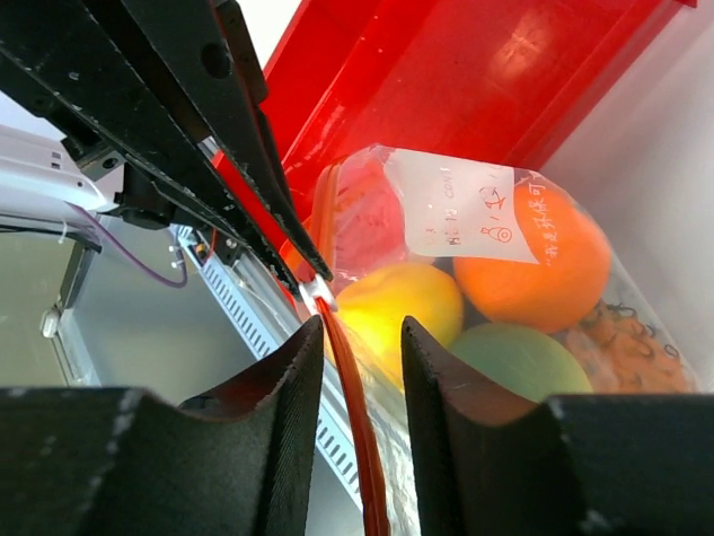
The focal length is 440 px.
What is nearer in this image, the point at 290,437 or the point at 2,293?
the point at 290,437

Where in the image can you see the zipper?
[358,427]

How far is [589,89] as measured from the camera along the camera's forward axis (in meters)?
0.282

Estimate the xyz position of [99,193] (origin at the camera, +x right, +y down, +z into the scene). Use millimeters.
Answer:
(-277, -80, 476)

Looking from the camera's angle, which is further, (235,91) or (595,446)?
(235,91)

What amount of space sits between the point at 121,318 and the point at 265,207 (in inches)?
29.28

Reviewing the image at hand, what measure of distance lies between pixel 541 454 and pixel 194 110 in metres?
0.138

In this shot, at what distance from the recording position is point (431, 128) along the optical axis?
422 millimetres

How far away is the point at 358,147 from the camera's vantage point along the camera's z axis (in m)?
0.477

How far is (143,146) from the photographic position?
0.436 ft

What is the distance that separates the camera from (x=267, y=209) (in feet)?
0.527

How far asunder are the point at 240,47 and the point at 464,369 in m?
0.141

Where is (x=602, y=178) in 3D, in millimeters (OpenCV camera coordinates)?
(186, -67, 329)

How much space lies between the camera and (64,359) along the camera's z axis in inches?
37.24

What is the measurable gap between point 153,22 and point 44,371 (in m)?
1.068

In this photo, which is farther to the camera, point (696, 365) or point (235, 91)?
point (696, 365)

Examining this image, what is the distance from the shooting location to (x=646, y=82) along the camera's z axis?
1.033ft

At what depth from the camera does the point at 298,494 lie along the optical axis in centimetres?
8.2
